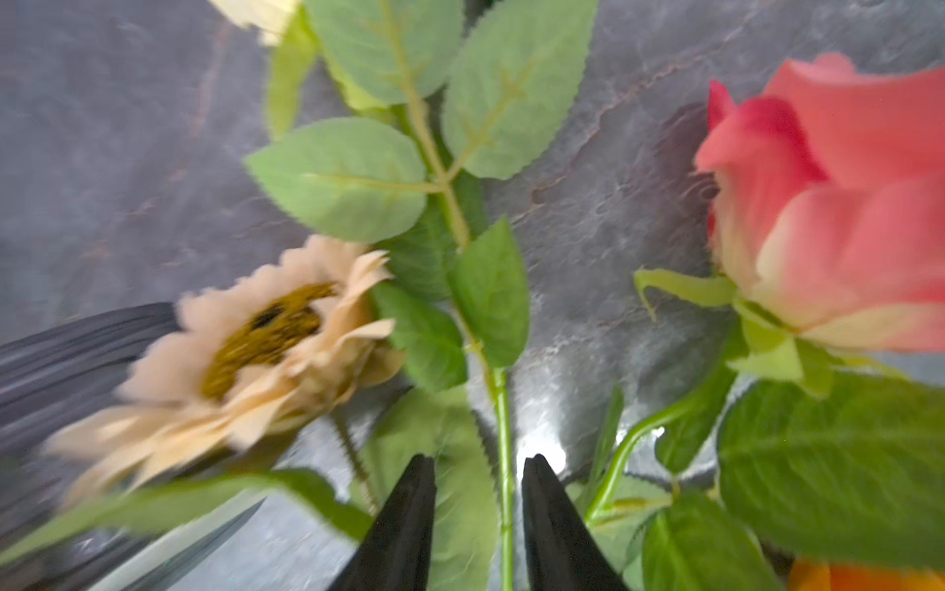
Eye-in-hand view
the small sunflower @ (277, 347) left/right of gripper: left
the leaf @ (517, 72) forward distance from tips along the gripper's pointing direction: 3 cm
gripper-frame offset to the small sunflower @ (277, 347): left by 6 cm / up by 3 cm / forward by 2 cm
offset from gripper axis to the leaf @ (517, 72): right by 1 cm / up by 10 cm
